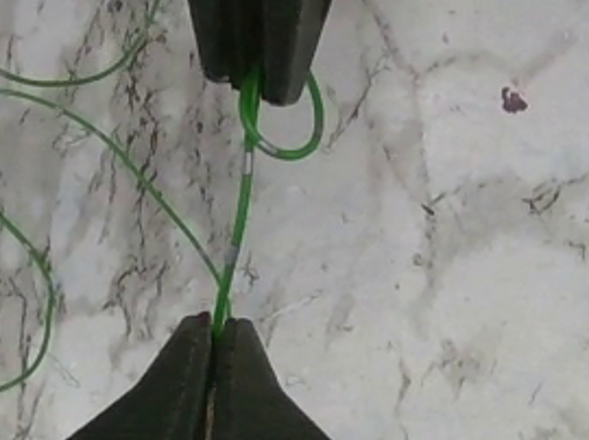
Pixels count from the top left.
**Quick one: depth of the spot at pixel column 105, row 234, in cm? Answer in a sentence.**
The spot at pixel column 105, row 234 lies at roughly 26.1cm from the camera.

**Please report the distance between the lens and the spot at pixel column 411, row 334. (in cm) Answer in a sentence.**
Along the camera's viewing axis, the spot at pixel column 411, row 334 is 27.7cm out.

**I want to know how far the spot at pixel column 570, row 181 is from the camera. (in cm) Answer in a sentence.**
The camera is separated from the spot at pixel column 570, row 181 by 28.6cm.

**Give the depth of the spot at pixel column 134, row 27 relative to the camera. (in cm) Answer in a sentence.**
Measured from the camera, the spot at pixel column 134, row 27 is 26.3cm away.

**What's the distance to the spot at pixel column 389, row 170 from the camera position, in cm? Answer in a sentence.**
The z-distance from the camera to the spot at pixel column 389, row 170 is 27.6cm.

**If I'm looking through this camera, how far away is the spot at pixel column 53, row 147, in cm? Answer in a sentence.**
The scene depth at the spot at pixel column 53, row 147 is 25.9cm.

